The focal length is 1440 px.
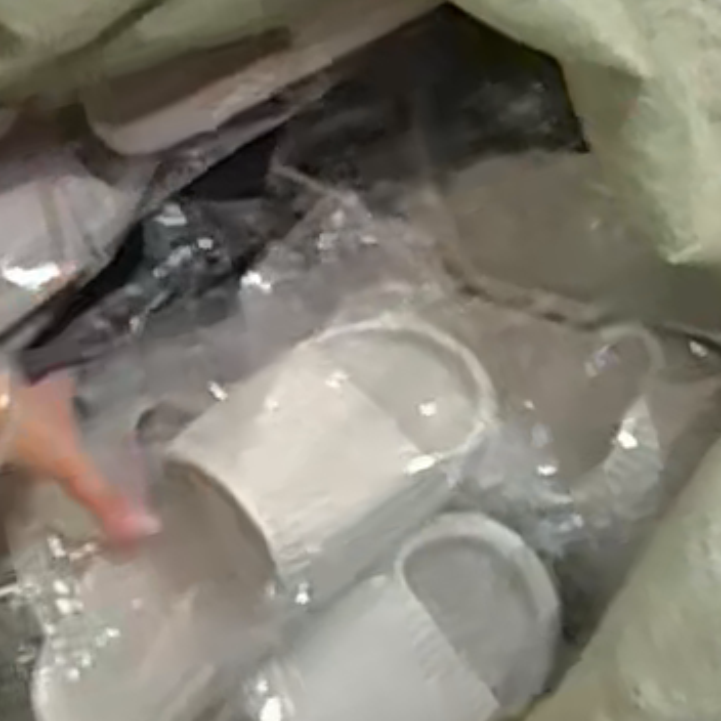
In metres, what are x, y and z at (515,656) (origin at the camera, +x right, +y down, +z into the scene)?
(0.069, 0.133, 0.669)

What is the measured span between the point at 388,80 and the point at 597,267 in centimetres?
14.2

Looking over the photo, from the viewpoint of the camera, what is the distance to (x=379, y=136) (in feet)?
2.413

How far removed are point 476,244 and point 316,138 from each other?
0.099 meters

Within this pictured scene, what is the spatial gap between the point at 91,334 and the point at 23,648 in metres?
0.182

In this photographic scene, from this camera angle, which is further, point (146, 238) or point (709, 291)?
point (146, 238)

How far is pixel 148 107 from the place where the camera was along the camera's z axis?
776 mm

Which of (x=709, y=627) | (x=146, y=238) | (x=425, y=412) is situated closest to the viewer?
(x=709, y=627)

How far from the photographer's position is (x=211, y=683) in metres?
0.668

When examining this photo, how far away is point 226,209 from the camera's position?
82.2cm

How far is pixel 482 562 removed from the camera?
0.660m

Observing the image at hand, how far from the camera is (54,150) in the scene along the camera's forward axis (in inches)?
30.94

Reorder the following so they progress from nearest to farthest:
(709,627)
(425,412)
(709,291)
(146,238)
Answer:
(709,627)
(425,412)
(709,291)
(146,238)

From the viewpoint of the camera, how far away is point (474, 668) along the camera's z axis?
664 millimetres

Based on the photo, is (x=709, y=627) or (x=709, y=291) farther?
(x=709, y=291)

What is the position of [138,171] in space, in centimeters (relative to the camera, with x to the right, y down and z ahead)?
(-12.2, -10.4, 78.2)

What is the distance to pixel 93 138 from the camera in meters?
0.784

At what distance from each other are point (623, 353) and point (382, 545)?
145 mm

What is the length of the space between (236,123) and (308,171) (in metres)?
0.049

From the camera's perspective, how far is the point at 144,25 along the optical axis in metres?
0.698

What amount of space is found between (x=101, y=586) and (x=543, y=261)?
27.3cm

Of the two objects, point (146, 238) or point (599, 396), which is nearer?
point (599, 396)

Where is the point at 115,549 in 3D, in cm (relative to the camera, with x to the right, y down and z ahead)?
(-11.6, 9.0, 68.5)
